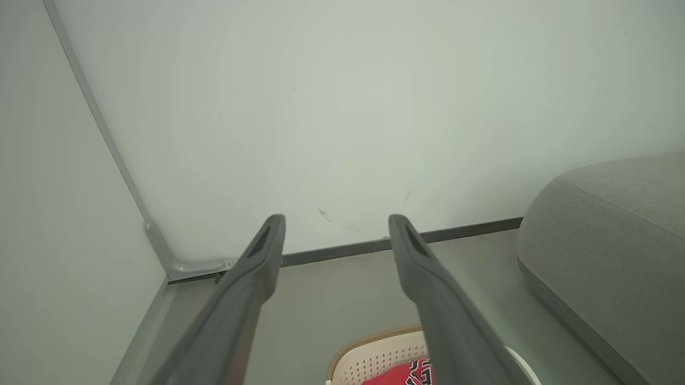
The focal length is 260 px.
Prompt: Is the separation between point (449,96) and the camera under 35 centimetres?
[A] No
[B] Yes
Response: A

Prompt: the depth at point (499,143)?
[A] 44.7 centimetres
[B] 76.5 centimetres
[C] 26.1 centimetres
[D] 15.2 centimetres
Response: B

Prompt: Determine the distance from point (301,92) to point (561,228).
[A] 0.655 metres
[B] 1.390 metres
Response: A

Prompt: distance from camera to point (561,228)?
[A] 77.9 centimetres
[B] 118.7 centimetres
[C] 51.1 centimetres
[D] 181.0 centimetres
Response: C

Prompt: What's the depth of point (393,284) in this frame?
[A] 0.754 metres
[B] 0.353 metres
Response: A

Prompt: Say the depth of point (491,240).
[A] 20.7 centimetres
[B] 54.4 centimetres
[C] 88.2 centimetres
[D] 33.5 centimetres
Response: C

